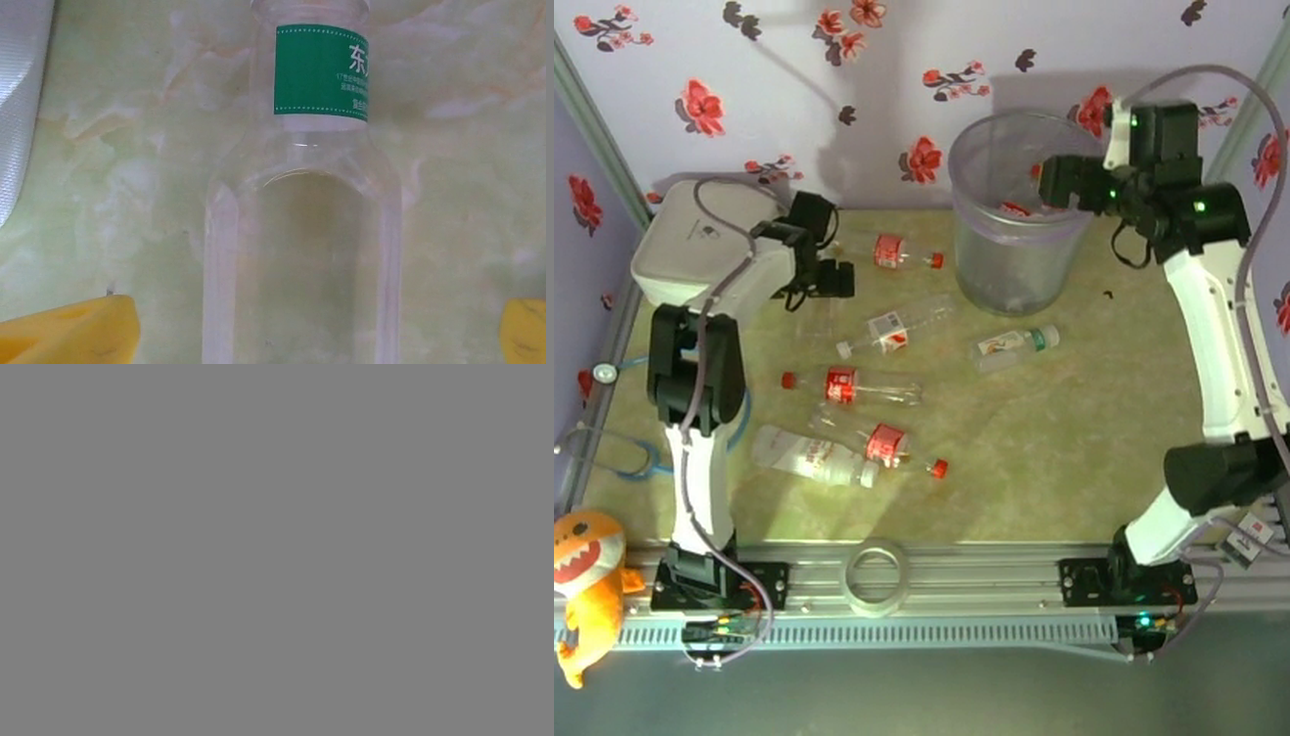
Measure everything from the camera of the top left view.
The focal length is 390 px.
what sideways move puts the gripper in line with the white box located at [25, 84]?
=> left 112 millimetres
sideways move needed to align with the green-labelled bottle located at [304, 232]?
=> left 6 millimetres
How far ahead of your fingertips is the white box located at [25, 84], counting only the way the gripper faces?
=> ~71 millimetres
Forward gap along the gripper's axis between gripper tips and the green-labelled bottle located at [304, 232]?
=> ~63 millimetres
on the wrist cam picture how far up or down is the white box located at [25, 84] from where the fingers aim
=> up 31 millimetres
